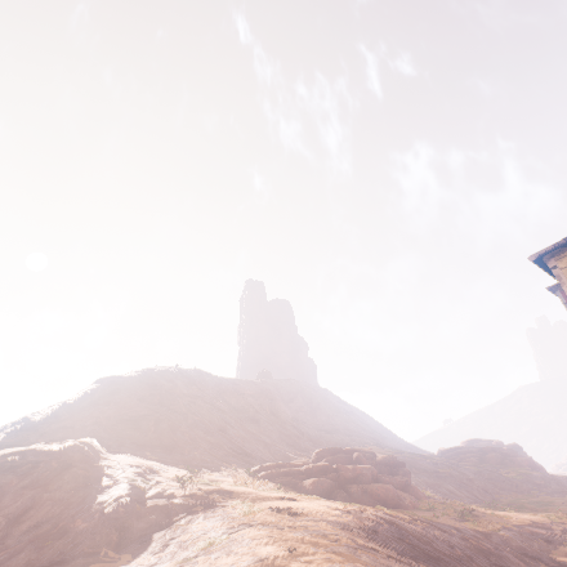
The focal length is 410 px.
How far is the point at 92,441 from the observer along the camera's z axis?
109 ft

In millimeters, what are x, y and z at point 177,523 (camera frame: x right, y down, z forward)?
(-4845, 10816, 20093)

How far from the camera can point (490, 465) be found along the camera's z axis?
5831 centimetres

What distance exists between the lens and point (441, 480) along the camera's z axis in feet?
161

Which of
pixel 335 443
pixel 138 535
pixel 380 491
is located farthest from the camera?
pixel 335 443

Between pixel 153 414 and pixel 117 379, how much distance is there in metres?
8.69

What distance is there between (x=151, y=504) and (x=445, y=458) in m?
53.5

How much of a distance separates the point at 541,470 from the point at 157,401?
5109 centimetres

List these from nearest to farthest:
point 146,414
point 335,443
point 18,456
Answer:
point 18,456, point 146,414, point 335,443

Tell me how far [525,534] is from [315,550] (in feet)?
64.8

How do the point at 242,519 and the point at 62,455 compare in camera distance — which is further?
the point at 62,455

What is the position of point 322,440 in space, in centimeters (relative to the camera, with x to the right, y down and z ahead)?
(582, 2280, 6379)

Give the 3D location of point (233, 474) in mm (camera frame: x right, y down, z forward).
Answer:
(-3532, 13429, 30988)

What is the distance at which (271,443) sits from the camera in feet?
164

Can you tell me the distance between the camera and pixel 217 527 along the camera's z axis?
18.7m

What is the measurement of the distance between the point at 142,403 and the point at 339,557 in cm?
3060

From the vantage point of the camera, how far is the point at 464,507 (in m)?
33.9

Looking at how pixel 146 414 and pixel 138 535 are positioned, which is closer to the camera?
pixel 138 535

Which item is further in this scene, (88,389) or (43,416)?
(88,389)

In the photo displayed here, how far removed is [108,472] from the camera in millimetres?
25905

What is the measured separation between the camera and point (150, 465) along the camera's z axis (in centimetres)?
2873

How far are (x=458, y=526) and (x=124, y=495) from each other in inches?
751

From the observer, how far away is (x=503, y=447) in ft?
210
